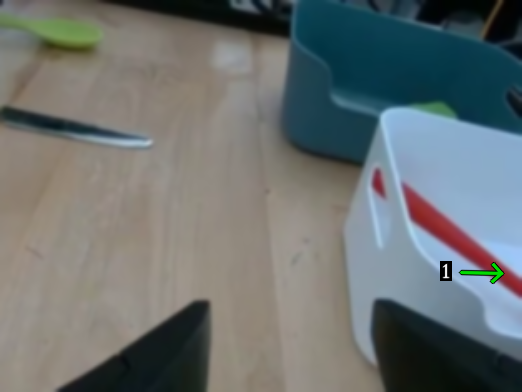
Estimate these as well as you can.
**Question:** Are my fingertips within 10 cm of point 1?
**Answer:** no

